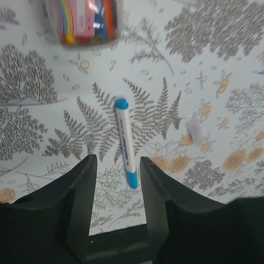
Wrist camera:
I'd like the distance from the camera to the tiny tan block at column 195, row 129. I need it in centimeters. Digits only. 27.0
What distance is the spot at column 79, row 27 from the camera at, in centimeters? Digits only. 12.9
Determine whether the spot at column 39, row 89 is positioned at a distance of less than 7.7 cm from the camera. no
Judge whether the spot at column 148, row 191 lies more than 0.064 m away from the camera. yes
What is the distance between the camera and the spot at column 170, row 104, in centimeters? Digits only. 24.1
